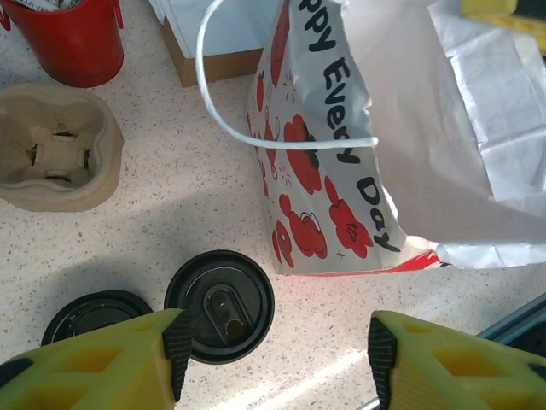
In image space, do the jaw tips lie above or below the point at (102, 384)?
In the image, the jaw tips are above the point at (102, 384).
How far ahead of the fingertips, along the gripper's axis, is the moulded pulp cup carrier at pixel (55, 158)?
Something like 0.232 metres.
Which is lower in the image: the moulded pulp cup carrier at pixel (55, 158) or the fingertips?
In the image, the fingertips appear lower than the moulded pulp cup carrier at pixel (55, 158).
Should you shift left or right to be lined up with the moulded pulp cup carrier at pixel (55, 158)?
Left, no doubt.
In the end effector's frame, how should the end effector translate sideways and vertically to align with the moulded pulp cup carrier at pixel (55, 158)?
Go 0.215 metres left and 0.032 metres down.
